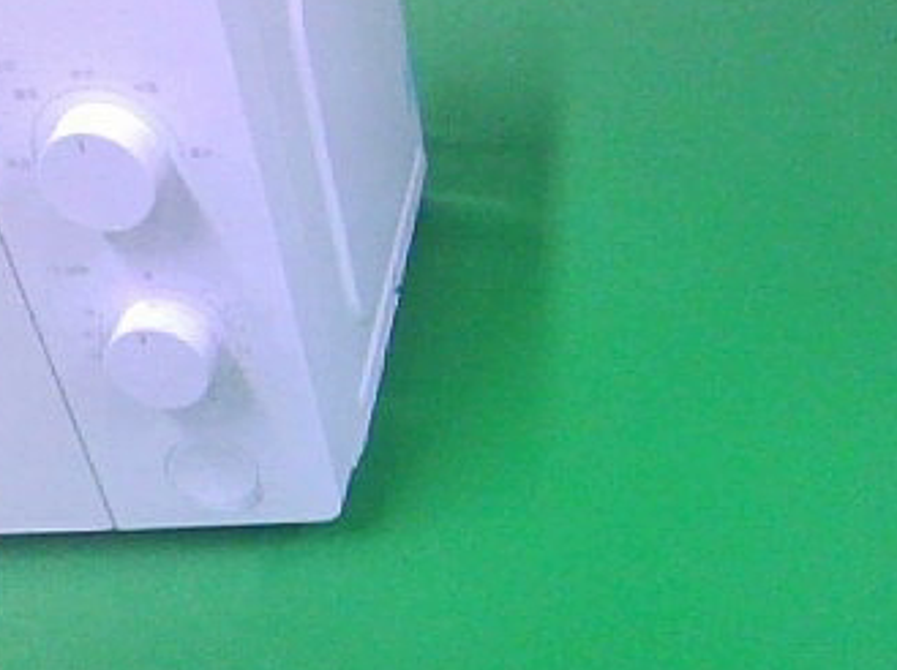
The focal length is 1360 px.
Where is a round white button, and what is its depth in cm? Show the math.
Pixel: (99, 159)
Edges: (74, 221), (131, 109)
Apparent size = √((131 − 74)² + (221 − 109)²) = 126 px
True size ≈ 4.0 cm
Distance from the camera = focal length × true size ÷ apparent size = 1360 × 4.0 ÷ 126 = 43.2 cm
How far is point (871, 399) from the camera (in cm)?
60.3
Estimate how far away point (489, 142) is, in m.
0.800
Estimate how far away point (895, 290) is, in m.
0.663
